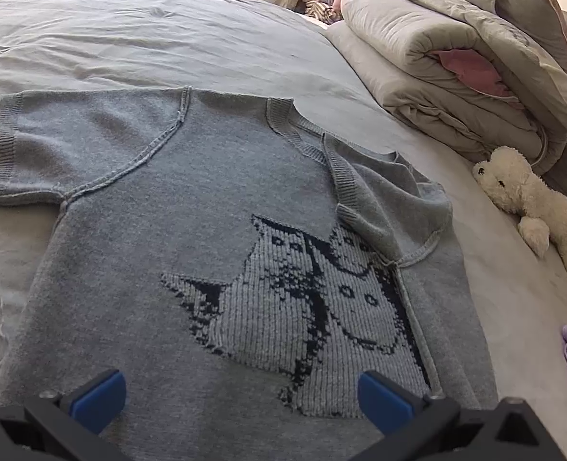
point 50,283 distance to camera ... 6.0 inches
range to point 126,81 ... 13.8 inches
distance point 126,81 to point 249,368 ... 13.2 inches
distant one of point 263,30, point 153,43 ... point 263,30
distance from camera to point 461,16 ... 22.6 inches
